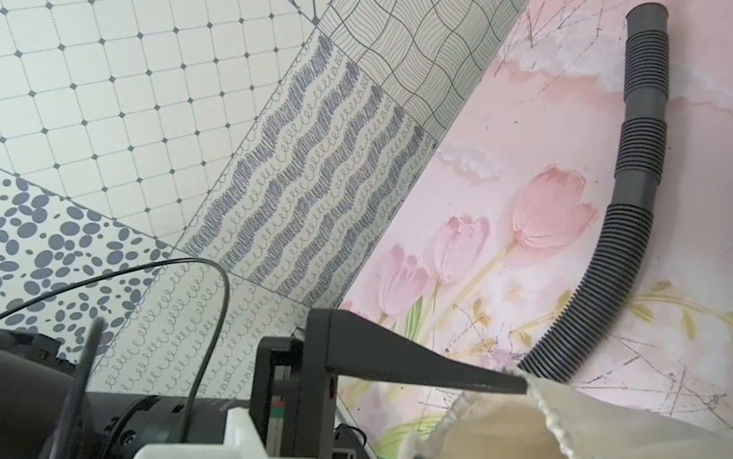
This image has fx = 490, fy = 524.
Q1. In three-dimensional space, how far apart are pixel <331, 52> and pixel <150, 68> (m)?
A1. Pixel <331, 52> and pixel <150, 68> are 0.244 m apart.

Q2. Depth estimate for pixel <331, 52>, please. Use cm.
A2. Measured from the camera, pixel <331, 52> is 71.4 cm away.

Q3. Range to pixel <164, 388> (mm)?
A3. From where the picture was taken, pixel <164, 388> is about 801 mm away.

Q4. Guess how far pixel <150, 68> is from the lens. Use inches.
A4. Pixel <150, 68> has a depth from the camera of 24.1 in.

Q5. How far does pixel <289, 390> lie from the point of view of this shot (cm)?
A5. The estimated depth of pixel <289, 390> from the camera is 18.6 cm.

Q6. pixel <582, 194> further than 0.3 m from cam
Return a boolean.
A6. true

